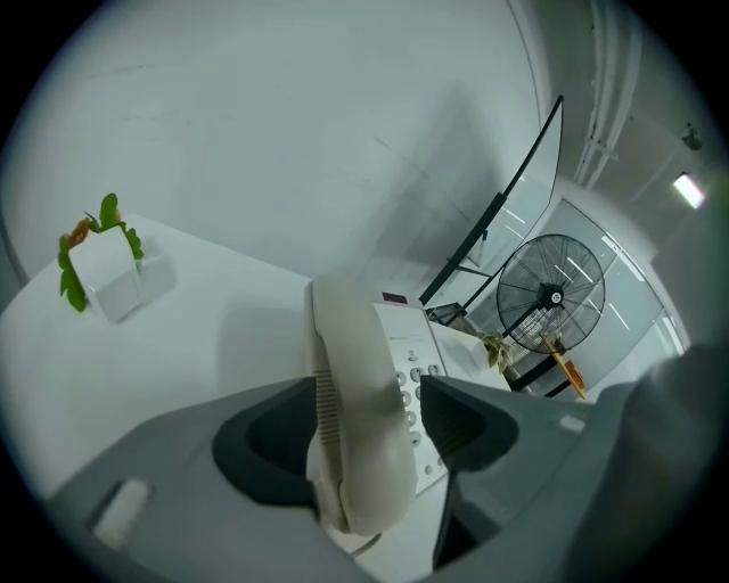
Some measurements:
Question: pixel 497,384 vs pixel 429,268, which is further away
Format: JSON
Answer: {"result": "pixel 429,268"}

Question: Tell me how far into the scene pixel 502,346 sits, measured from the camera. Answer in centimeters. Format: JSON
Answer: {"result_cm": 28}

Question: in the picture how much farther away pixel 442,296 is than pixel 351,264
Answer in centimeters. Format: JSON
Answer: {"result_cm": 110}

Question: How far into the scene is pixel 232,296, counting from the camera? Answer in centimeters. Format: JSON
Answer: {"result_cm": 18}

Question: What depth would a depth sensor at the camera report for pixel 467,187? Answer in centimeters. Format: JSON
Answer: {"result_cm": 78}

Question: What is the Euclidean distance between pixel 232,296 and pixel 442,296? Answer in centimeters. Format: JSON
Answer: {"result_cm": 199}

